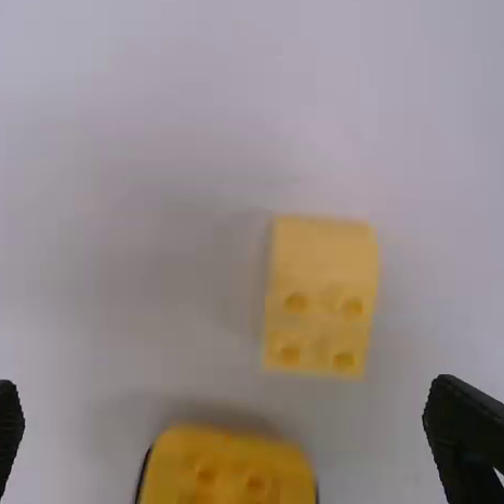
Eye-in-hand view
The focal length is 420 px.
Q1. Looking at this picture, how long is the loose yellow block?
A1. 2.1 inches

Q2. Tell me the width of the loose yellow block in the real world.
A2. 1.4 inches

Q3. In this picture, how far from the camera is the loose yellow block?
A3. 5.3 inches

